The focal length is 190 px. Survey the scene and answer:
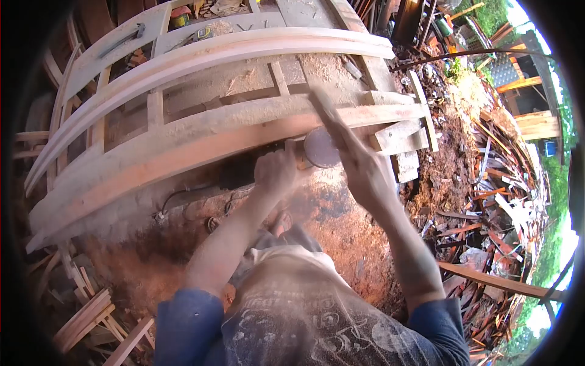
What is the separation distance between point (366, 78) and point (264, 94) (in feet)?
1.53

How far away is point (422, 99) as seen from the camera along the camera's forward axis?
1.824 ft

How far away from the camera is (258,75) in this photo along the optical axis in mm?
1254

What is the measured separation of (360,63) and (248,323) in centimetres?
83.1

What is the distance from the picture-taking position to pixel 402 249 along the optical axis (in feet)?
0.91

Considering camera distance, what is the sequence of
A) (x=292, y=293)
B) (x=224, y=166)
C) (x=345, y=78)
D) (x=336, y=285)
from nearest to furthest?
(x=292, y=293), (x=336, y=285), (x=224, y=166), (x=345, y=78)

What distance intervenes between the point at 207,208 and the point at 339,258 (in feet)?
3.48

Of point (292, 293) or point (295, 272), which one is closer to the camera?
point (292, 293)

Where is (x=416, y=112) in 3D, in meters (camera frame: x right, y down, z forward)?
(0.398, -0.256, 0.499)

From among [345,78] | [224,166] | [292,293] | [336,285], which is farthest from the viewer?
[345,78]

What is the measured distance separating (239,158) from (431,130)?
69.0cm

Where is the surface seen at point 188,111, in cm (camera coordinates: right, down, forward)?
(-53.8, -37.8, 75.1)

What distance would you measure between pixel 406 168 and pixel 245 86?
123.3 centimetres

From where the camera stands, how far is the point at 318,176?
1391mm

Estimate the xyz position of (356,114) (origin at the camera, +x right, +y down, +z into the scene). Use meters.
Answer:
(0.143, -0.181, 0.416)

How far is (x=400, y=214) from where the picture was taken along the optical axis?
274 millimetres

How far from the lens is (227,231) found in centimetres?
30.2

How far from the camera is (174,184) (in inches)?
14.95

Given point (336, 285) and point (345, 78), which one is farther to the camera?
point (345, 78)

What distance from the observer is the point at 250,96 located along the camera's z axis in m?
0.79

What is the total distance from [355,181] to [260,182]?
0.603 ft

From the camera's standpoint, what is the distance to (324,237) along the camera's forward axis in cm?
140.0
